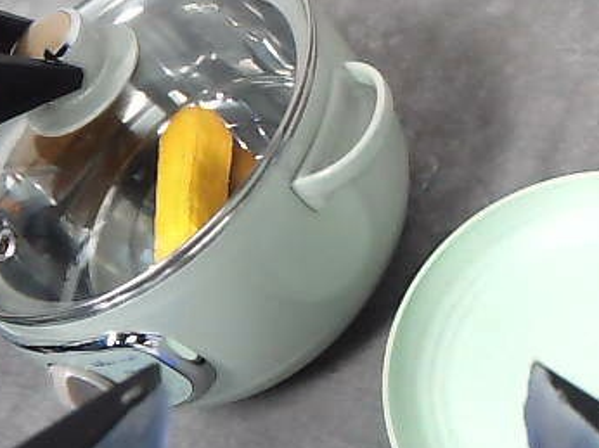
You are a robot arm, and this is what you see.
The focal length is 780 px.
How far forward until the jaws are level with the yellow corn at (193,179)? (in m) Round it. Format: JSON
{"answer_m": 0.30}

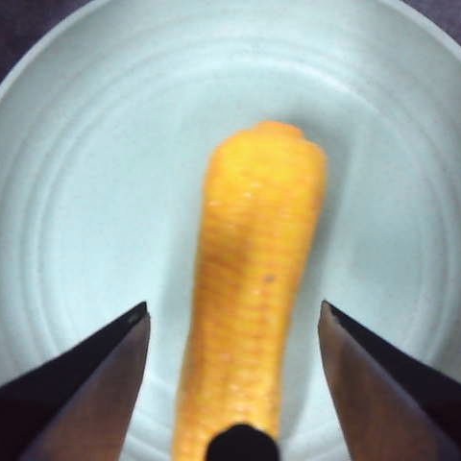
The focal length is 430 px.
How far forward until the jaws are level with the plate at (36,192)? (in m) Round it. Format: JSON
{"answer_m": 0.05}

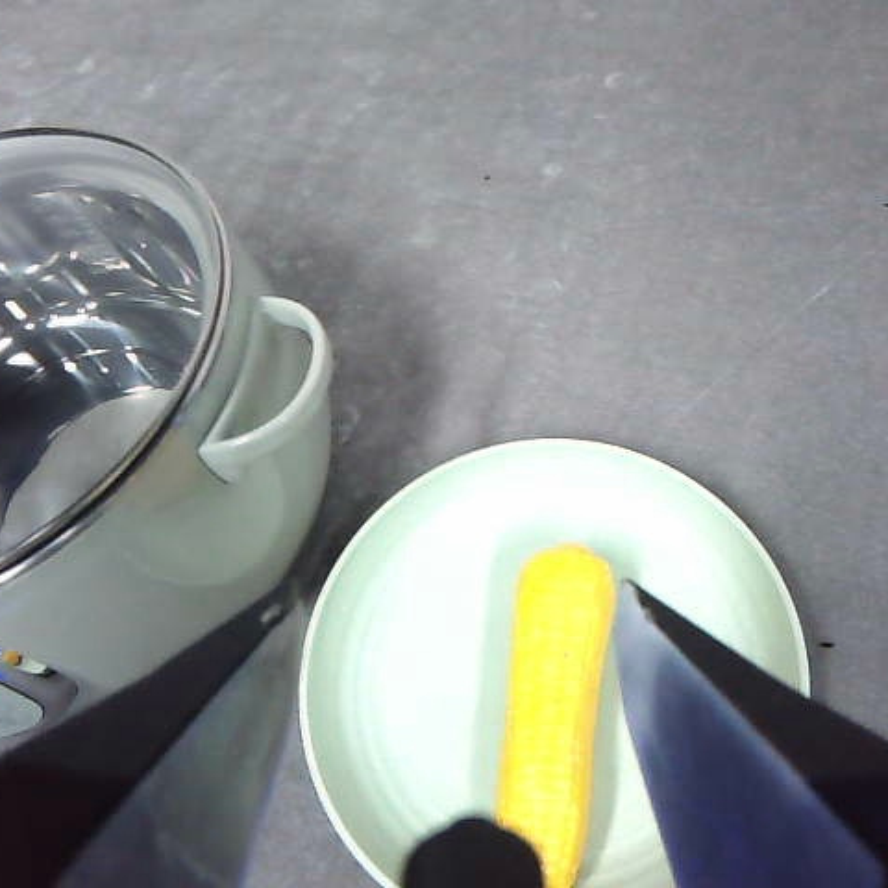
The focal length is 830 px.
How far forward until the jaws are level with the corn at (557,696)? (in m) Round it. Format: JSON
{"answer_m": 0.14}

